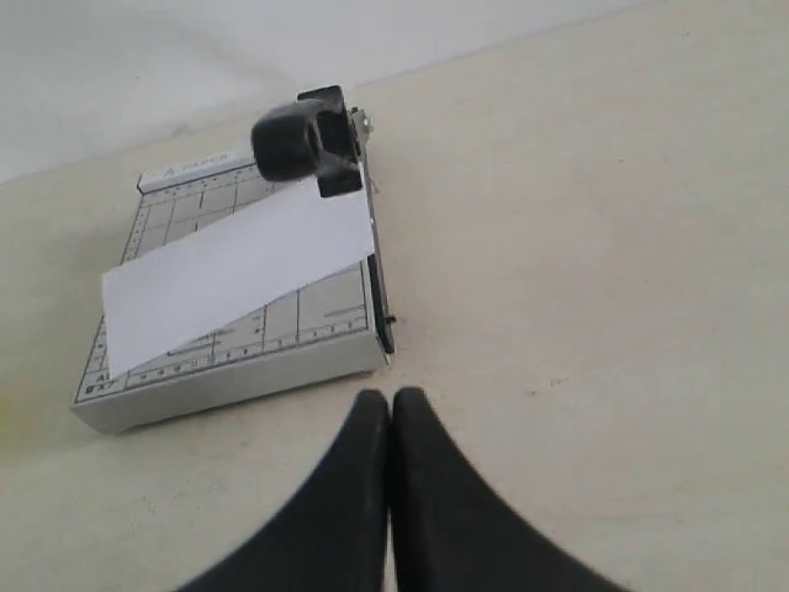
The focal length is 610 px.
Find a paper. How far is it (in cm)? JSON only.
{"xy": [204, 280], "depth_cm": 38.6}
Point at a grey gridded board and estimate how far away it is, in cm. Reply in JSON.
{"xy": [313, 336], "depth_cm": 32.9}
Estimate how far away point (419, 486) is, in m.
0.082
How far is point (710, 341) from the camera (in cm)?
30.9
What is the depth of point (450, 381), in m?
0.331
